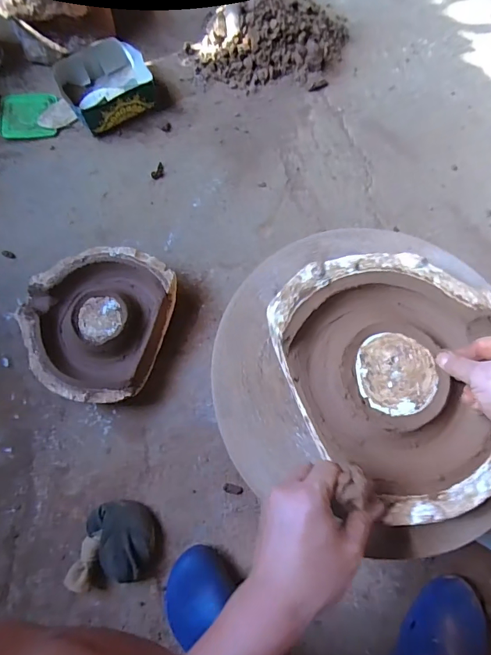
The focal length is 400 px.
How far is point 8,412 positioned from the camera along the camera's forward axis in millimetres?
758

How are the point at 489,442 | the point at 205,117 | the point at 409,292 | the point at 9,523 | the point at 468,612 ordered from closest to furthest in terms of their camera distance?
the point at 489,442, the point at 409,292, the point at 468,612, the point at 9,523, the point at 205,117

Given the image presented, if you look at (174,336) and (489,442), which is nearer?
(489,442)

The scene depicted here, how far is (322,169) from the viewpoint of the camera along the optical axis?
0.931 metres

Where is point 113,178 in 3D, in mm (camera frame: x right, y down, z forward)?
(-304, -342, 919)

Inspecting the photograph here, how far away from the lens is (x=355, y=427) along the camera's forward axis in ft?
1.416

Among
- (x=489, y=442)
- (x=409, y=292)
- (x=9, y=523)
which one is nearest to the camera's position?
(x=489, y=442)

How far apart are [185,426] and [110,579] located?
26.8 cm

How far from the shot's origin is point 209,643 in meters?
0.292

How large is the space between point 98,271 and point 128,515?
0.443m

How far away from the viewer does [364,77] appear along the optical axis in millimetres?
1019

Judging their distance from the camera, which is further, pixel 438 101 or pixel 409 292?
pixel 438 101

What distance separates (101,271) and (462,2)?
1222mm

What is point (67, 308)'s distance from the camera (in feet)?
2.491

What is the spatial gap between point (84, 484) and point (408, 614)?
0.582 m

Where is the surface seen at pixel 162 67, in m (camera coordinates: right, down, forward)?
(-0.209, -0.654, 1.006)

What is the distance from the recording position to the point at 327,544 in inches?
12.19

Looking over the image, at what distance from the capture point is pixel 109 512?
2.163 feet

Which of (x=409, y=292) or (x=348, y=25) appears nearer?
(x=409, y=292)

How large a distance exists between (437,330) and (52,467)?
683 millimetres

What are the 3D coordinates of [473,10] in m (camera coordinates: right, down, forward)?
(0.621, -0.863, 1.090)

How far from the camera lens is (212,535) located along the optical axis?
27.43 inches

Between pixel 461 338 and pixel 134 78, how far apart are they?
0.982 m
